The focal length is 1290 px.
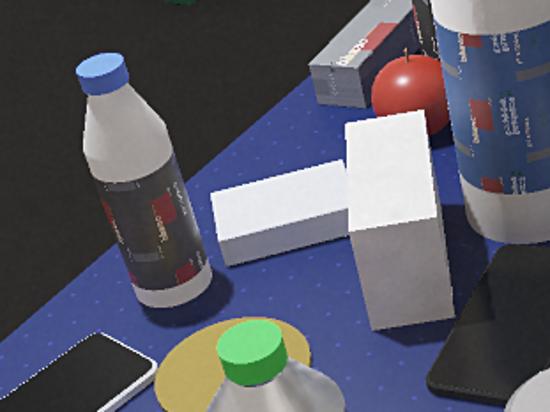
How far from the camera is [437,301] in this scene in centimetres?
79.6

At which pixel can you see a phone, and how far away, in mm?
(513, 322), 773 mm

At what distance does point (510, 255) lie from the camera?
2.721ft

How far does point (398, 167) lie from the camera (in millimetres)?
817

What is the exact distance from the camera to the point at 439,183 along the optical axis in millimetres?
933

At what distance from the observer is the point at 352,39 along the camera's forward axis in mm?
1068

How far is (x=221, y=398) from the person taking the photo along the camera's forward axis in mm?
592

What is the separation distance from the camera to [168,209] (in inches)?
33.30
